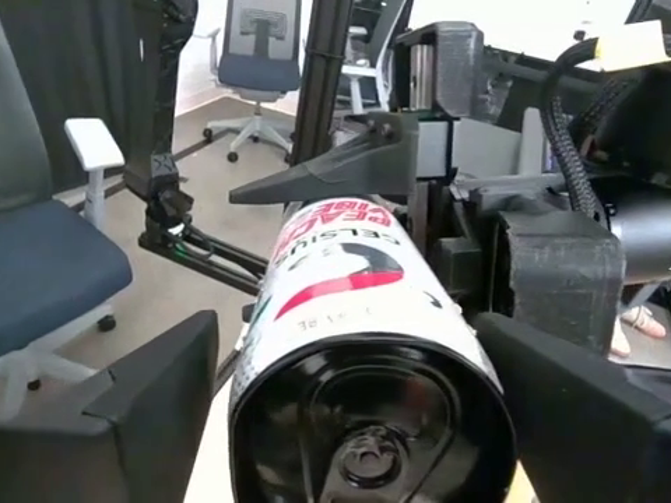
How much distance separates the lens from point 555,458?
0.081 m

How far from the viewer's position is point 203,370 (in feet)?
0.302

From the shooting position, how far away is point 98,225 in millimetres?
1348

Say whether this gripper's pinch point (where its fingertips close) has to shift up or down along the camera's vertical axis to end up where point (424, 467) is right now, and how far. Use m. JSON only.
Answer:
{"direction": "down", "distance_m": 0.023}

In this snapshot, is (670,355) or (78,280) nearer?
(78,280)

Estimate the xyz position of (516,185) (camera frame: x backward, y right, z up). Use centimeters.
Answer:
(-20.4, 8.0, 2.9)

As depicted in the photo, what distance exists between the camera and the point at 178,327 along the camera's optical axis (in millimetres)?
92

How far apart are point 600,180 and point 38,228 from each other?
4.700 feet

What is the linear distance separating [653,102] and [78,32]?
1.962 m

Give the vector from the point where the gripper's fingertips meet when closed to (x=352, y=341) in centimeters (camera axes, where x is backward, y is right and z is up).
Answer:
(3.1, -0.3, 0.3)

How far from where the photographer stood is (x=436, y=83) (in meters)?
0.192

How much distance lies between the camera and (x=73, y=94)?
5.574ft

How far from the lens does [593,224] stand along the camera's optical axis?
0.166 meters

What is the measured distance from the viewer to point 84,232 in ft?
4.196

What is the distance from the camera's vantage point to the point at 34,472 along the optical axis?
0.144ft

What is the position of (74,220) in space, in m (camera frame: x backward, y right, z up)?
(-1.318, -0.782, 0.094)

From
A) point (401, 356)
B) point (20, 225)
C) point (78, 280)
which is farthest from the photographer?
point (20, 225)

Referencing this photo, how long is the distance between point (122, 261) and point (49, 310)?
22.3 centimetres

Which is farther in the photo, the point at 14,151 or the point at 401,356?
the point at 14,151

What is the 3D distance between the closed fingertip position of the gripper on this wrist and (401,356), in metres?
0.031

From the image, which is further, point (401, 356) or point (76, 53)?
point (76, 53)

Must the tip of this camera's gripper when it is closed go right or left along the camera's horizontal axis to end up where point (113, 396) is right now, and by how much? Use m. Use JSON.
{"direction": "left", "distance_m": 0.038}

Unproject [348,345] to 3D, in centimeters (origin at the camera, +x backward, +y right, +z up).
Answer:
(-7.9, 0.2, -1.6)

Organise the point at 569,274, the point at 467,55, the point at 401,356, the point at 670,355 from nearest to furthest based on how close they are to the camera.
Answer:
the point at 401,356, the point at 569,274, the point at 467,55, the point at 670,355

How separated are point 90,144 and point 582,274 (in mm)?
1297

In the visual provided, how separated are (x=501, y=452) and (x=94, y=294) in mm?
1255

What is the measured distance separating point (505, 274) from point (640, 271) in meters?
0.090
